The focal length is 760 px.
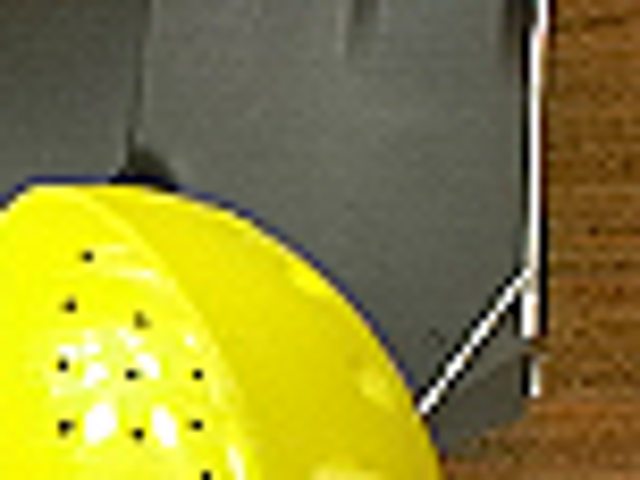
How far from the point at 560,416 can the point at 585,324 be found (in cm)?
8.4

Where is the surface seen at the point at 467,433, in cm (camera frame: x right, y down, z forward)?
(7.8, 10.4, 40.9)

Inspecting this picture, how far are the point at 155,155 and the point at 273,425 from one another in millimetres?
339

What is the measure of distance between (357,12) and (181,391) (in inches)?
12.07

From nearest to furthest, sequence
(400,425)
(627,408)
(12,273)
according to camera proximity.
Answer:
1. (400,425)
2. (12,273)
3. (627,408)

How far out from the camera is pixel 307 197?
0.43 metres

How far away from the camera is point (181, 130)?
45.0 cm

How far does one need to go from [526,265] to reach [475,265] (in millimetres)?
25

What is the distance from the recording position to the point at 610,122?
70.2 centimetres

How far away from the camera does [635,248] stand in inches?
26.98

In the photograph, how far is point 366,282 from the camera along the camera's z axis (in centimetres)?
41.3

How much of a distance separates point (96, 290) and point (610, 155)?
59.3 centimetres

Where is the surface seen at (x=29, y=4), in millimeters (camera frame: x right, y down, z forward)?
(-205, -166, 535)

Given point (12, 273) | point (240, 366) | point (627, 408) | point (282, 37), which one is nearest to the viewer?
point (240, 366)

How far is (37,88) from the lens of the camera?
514mm

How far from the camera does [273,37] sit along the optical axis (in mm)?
457

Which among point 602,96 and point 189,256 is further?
point 602,96

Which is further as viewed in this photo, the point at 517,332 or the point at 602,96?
the point at 602,96

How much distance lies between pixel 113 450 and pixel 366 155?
26.6cm

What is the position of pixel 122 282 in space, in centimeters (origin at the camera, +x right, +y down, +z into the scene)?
(-5.3, 1.1, 20.0)

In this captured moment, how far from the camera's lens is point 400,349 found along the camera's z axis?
40.1 centimetres

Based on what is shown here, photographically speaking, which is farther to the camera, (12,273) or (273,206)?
(273,206)

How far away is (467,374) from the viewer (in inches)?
15.54
